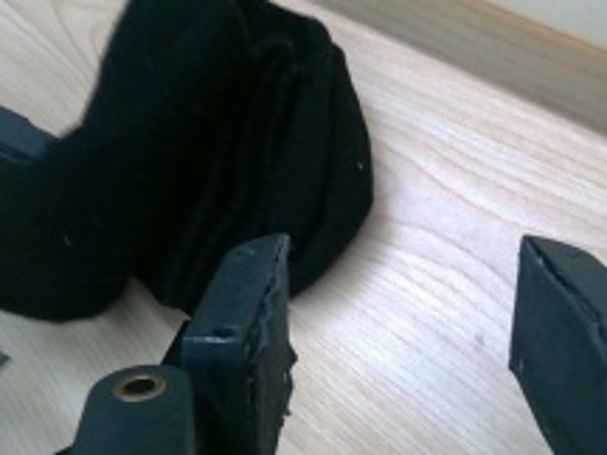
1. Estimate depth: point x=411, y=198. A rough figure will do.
17 cm
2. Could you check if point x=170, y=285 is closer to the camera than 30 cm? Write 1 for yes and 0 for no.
1
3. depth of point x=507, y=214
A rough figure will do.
16 cm
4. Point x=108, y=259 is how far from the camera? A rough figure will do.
16 cm
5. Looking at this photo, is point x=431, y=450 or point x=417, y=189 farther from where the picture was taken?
point x=417, y=189
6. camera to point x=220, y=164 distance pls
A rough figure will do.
18 cm
